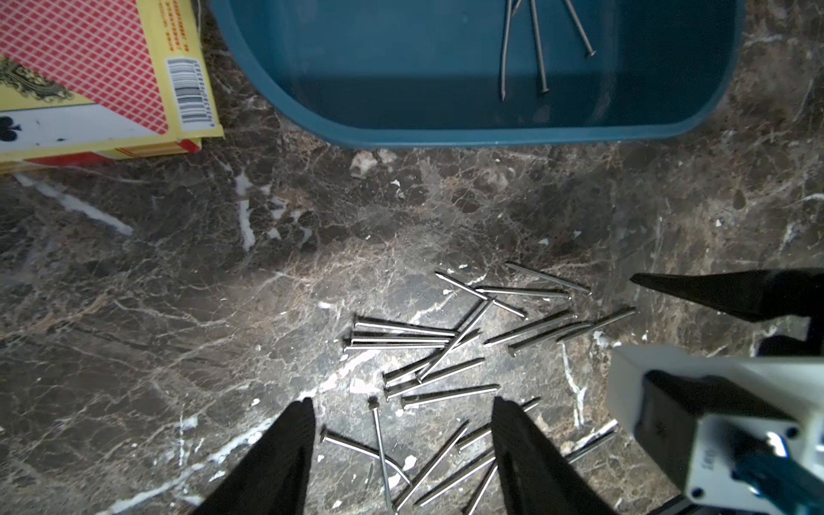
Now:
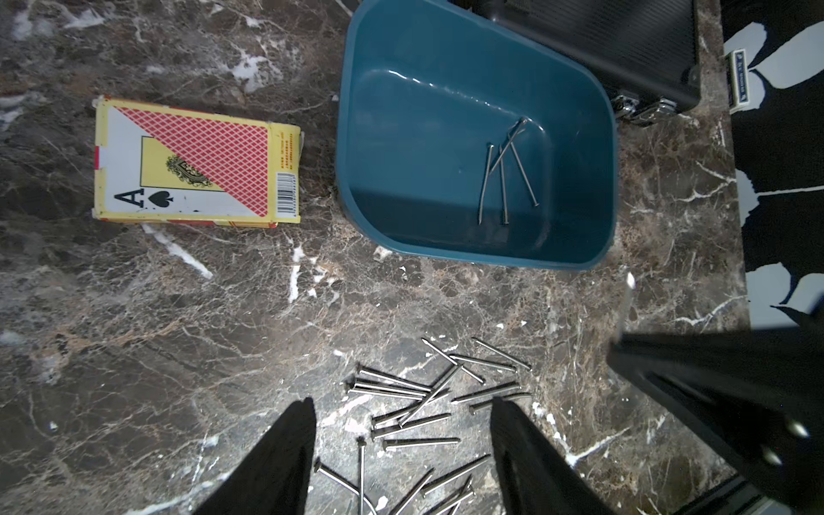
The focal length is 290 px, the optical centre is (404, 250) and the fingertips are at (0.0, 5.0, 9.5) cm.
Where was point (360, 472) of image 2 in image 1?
[377, 435]
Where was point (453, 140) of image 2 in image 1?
out of view
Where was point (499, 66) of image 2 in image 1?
out of view
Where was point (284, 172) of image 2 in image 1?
[177, 57]
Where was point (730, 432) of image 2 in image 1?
out of view
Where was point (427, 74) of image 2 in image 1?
out of view
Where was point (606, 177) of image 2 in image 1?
out of view
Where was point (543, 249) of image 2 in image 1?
[607, 116]
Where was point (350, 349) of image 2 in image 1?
[340, 298]
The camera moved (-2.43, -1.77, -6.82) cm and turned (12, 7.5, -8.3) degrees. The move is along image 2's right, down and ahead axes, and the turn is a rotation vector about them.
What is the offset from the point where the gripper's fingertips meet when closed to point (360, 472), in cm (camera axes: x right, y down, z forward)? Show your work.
Same point in image 1: (377, 435)
Lens distortion: small
Without the rotation = (377, 435) rotated by (-12, -7.5, 8.3) degrees = (292, 532)
Shift in x = 292 - 360 = -68 px
Pixels from centre = 292 - 404 = -112 px
Depth = (focal length * move right - pixels from centre * move ahead) / shift = (290 * (-2.43) - (-112) * (-6.82)) / (-68) = (-704.7 - 763.84) / (-68) = -1468.54 / (-68) = 21.6 cm
Right of the camera ≈ -3.3 cm
Down from the camera ≈ 15.6 cm
Offset = (right, down, depth) - fingertips = (-3.3, 15.6, 21.6) - (0.0, 5.0, 9.5) = (-3.3, 10.6, 12.1) cm
Would the fingertips close on that exact spot? no
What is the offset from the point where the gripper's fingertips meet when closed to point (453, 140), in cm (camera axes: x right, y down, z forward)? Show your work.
Same point in image 1: out of view, so can't triangulate
Estimated depth ≈ 26.9 cm
Right of the camera ≈ 4.6 cm
Down from the camera ≈ -9.6 cm
Offset = (right, down, depth) - fingertips = (4.6, -9.6, 26.9) - (0.0, 5.0, 9.5) = (4.6, -14.6, 17.4) cm
Would the fingertips close on that exact spot? no
